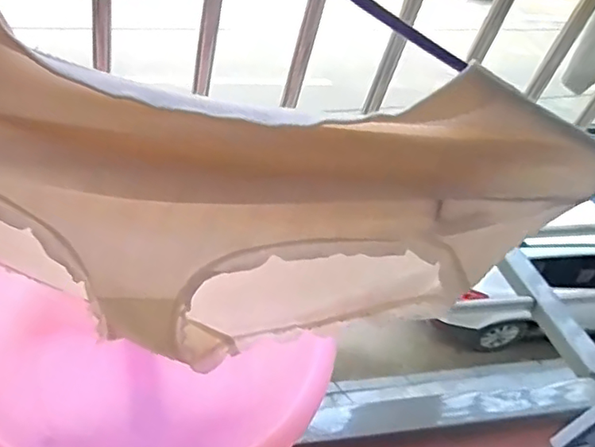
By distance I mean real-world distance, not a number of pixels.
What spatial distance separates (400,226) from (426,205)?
0.063ft

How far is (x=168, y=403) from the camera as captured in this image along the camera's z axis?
54.0 cm

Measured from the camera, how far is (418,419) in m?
0.608

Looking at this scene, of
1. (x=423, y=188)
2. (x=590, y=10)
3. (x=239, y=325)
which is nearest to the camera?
(x=423, y=188)

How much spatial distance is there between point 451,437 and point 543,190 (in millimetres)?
342

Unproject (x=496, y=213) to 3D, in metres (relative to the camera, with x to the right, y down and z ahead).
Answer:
(0.106, -0.007, 0.328)

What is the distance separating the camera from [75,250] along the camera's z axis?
1.049ft

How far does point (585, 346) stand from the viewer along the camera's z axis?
2.310 ft

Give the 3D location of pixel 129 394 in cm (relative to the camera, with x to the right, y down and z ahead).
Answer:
(-16.4, 16.3, 52.9)

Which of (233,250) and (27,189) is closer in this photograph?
(27,189)

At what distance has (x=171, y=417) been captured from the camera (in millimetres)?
535

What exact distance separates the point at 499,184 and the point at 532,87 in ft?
1.904

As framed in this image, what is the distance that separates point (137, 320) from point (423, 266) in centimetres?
19.0

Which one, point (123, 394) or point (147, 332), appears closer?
point (147, 332)

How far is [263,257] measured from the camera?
0.339m

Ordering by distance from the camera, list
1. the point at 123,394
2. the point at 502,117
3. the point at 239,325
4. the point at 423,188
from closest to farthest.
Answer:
the point at 502,117
the point at 423,188
the point at 239,325
the point at 123,394

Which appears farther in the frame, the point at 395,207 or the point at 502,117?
the point at 395,207

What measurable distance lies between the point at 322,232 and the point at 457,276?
88 millimetres

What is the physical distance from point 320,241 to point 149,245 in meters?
0.101

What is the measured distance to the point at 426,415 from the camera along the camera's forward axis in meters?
0.621

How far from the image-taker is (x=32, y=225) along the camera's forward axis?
30.5 cm

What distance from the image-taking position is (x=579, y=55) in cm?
72.3

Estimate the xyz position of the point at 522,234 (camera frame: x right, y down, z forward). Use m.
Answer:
(0.123, 0.004, 0.340)
